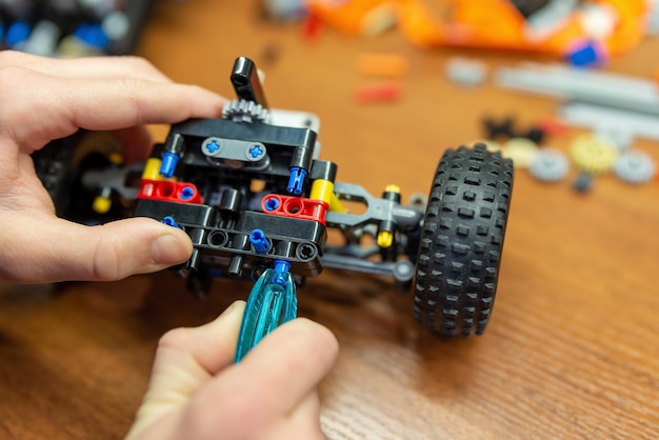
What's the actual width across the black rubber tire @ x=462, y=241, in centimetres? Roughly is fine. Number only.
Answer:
3
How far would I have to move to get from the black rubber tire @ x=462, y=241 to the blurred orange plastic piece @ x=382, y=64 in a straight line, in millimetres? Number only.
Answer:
171
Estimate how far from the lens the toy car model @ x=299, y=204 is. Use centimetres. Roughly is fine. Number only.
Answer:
28
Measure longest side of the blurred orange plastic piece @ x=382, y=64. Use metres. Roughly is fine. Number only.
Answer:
0.03
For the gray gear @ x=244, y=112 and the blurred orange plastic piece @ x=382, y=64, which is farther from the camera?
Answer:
blurred orange plastic piece
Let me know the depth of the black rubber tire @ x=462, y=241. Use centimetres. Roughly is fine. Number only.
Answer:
27
